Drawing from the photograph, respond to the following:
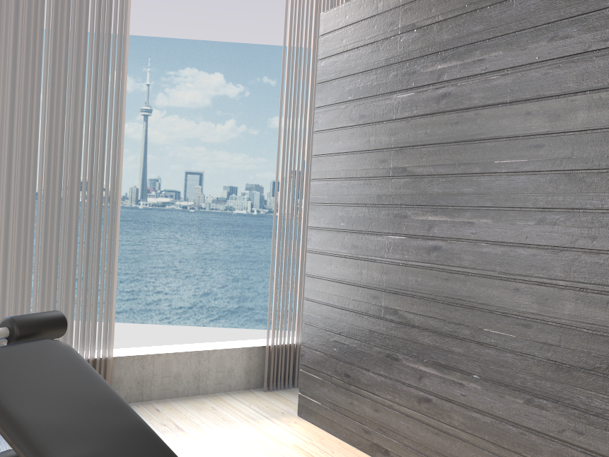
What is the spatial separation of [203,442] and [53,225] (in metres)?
1.28

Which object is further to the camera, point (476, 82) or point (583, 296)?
point (476, 82)

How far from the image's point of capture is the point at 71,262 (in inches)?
123

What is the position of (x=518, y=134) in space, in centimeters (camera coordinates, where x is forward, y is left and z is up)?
(223, -76, 33)

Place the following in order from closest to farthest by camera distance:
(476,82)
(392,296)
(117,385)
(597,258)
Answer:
(597,258), (476,82), (392,296), (117,385)

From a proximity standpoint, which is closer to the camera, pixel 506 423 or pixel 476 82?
pixel 506 423

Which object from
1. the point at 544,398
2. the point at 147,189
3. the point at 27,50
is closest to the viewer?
the point at 544,398

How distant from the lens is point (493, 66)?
7.66ft

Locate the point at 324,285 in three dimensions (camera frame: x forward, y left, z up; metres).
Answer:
(3.19, -0.10, -0.29)

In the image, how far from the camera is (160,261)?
106ft

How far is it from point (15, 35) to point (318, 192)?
64.6 inches

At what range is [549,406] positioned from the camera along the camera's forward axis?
6.82 feet

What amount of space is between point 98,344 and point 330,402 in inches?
48.1

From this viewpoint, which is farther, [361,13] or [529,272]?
[361,13]

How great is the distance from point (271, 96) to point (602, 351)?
1234 inches

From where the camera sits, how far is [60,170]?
3093mm

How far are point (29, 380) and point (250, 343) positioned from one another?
2.40 metres

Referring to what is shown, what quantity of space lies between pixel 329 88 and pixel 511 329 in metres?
1.59

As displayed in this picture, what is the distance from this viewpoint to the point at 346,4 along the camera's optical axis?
3.12 metres

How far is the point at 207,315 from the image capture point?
106ft

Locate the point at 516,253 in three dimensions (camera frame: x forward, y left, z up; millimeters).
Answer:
(2213, -748, -89)

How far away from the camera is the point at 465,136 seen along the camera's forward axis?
244 centimetres

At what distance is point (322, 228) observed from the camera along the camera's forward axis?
3.23 m
